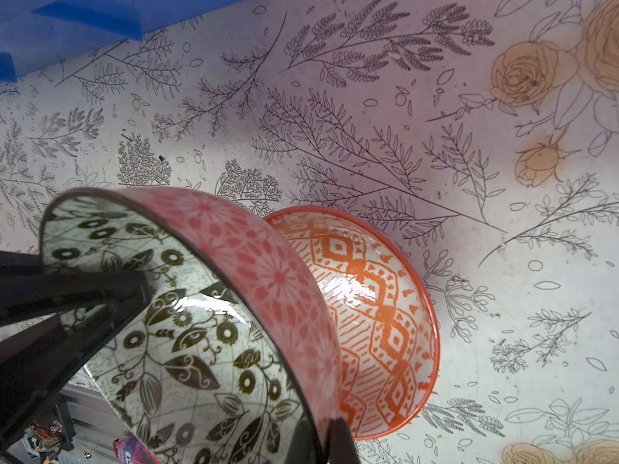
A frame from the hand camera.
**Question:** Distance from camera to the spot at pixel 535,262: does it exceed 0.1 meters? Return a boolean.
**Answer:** True

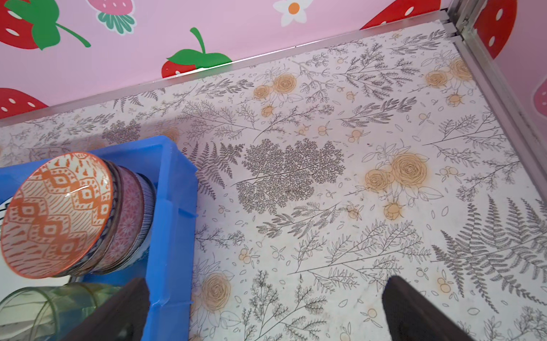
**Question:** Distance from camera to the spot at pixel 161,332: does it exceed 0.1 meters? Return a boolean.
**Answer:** True

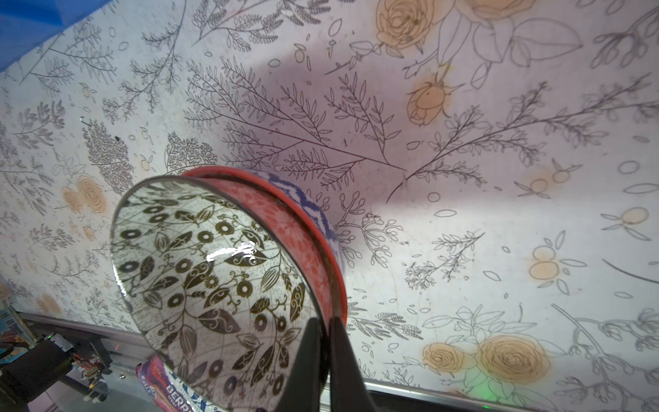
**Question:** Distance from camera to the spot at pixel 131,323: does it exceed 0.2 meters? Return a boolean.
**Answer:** True

